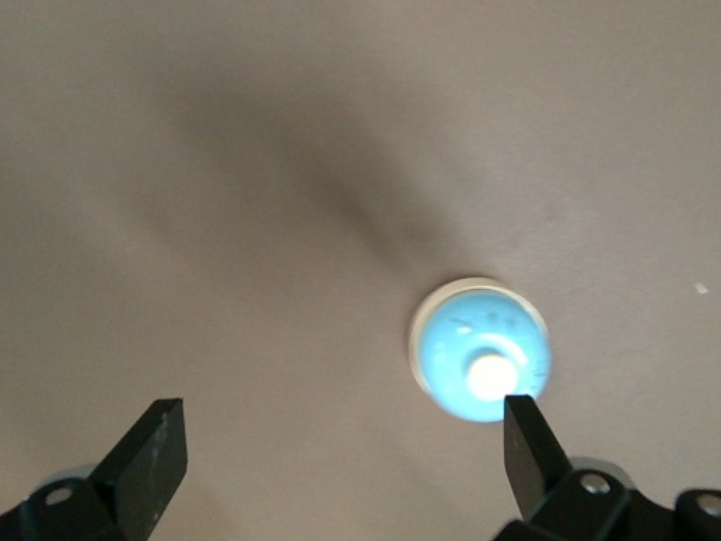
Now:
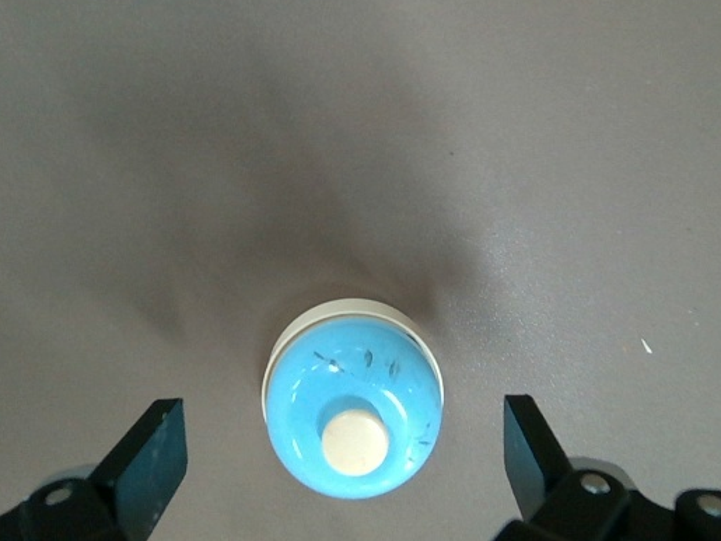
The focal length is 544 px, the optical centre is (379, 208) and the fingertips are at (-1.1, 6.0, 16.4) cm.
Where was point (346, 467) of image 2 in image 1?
[486, 395]
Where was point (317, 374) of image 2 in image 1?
[457, 334]
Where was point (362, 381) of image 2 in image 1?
[492, 335]
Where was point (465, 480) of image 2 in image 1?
[569, 406]
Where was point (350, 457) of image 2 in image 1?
[489, 388]
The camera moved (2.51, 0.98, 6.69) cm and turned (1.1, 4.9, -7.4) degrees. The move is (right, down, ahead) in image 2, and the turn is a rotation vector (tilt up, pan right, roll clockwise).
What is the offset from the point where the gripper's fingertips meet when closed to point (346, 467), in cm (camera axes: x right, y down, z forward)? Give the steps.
Same point in image 1: (486, 395)
Lens distortion: small
Corrected for the turn = (486, 395) rotated by (-1.1, -4.9, 7.4) degrees = (414, 414)
Shift in x = 414 − 346 = 68 px
Pixels from centre = 414 − 379 = 35 px
Depth = (focal length × move right − pixels from centre × move ahead) ÷ shift = (544 × 2.51 − 35 × 6.69) ÷ 68 = (1365.44 − 234.15) ÷ 68 = 1131.29 ÷ 68 = 16.6 cm
Right of the camera = (x − centre x) × depth ÷ focal length = (346 − 379) × 16.6 ÷ 544 = -1.0 cm
Down from the camera = (y − centre y) × depth ÷ focal length = (467 − 208) × 16.6 ÷ 544 = 7.9 cm
Offset = (right, down, depth) − fingertips = (-1.0, 7.9, 16.6) − (-1.1, 6.0, 16.4) = (0.1, 1.9, 0.2) cm
Between the fingers? no
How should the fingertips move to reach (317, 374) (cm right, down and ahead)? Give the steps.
Same point in image 1: (457, 334)
Lens distortion: small
Corrected for the turn = (457, 334) rotated by (-1.1, -4.9, 7.4) degrees = (393, 350)
Shift in x = 393 − 317 = 76 px
Pixels from centre = 393 − 379 = 14 px
Depth = (focal length × move right − pixels from centre × move ahead) ÷ shift = (544 × 2.51 − 14 × 6.69) ÷ 76 = (1365.44 − 93.66) ÷ 76 = 1271.78 ÷ 76 = 16.7 cm
Right of the camera = (x − centre x) × depth ÷ focal length = (317 − 379) × 16.7 ÷ 544 = -1.9 cm
Down from the camera = (y − centre y) × depth ÷ focal length = (374 − 208) × 16.7 ÷ 544 = 5.1 cm
Offset = (right, down, depth) − fingertips = (-1.9, 5.1, 16.7) − (-1.1, 6.0, 16.4) = (-0.8, -0.9, 0.3) cm
Between the fingers? maybe
